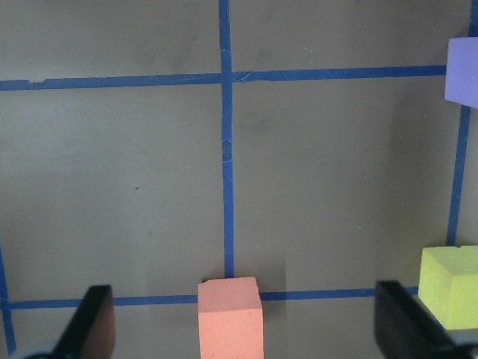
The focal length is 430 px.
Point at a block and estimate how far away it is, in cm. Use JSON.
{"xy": [231, 311], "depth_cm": 40.7}
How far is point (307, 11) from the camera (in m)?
0.404
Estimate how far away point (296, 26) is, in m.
0.407
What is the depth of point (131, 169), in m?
0.436
